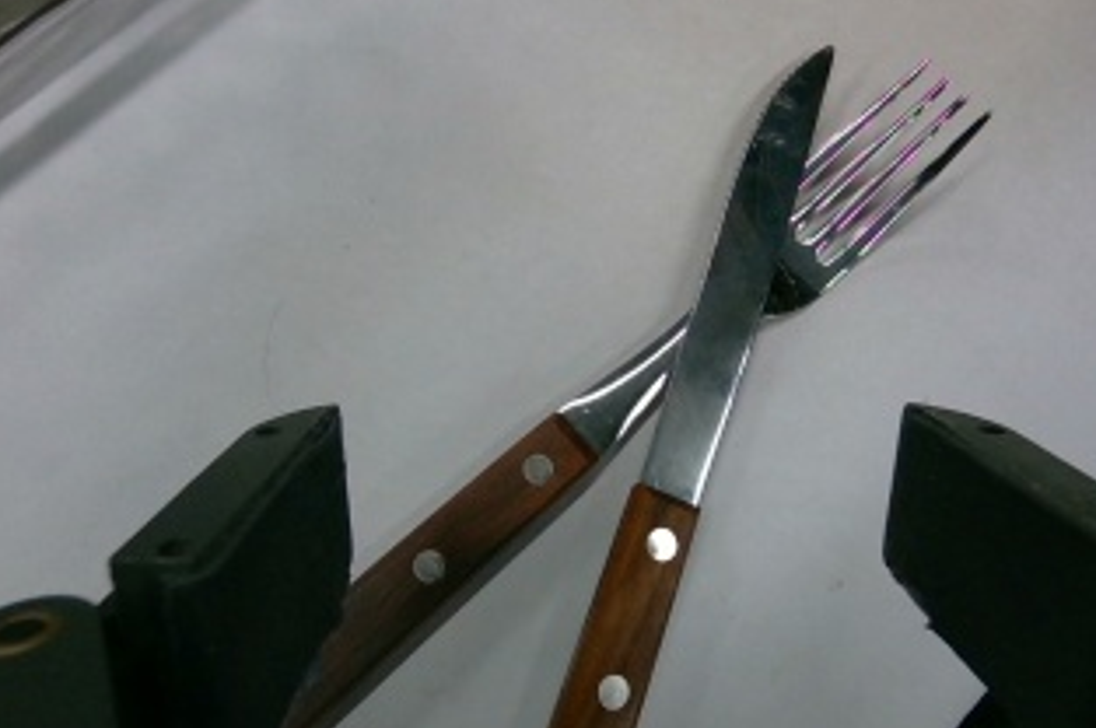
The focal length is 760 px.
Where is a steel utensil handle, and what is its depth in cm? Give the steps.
Position in the image: (600, 708)
Edge pixels: (578, 647), (651, 671)
Apparent size = sqrt((651 - 578)**2 + (671 - 647)**2) = 77 px
Actual size ~ 1.4 cm
Distance = focal length * actual size / apparent size = 760 * 1.4 / 77 = 13.8 cm
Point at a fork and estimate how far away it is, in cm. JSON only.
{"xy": [481, 526], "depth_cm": 14.2}
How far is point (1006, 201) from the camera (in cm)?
17.0
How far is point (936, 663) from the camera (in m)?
0.15
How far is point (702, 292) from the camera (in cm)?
15.6
